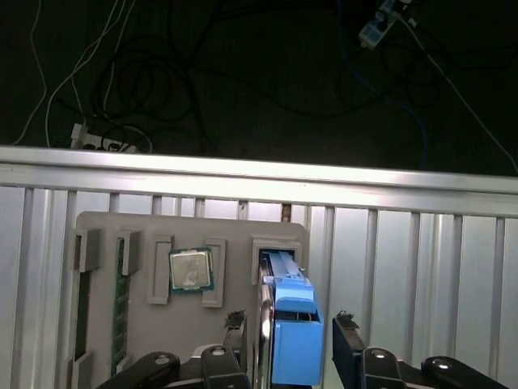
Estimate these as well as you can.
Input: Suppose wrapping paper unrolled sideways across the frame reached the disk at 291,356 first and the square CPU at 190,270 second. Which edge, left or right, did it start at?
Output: right
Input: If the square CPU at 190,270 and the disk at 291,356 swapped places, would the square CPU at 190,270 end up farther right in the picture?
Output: yes
